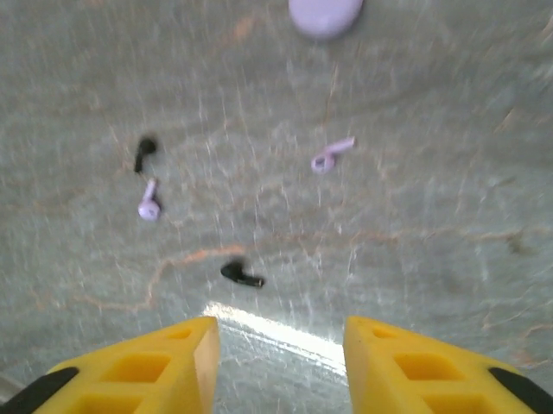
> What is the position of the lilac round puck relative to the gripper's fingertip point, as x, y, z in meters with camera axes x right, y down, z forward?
(0.029, -0.156, 0.119)
